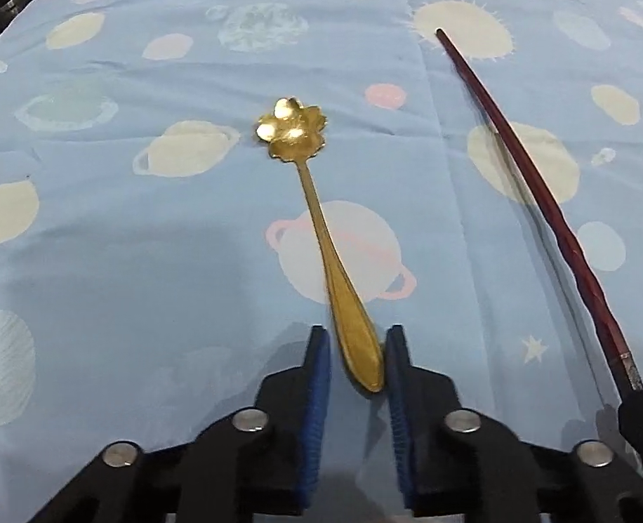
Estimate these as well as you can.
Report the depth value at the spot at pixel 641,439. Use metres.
0.096 metres
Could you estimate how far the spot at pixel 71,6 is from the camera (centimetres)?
25.1 centimetres
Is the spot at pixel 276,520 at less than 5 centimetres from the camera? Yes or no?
No
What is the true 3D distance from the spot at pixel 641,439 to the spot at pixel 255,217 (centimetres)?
15.2 centimetres
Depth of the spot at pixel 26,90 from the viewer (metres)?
0.200 metres
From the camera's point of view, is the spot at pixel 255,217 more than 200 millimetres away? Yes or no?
No
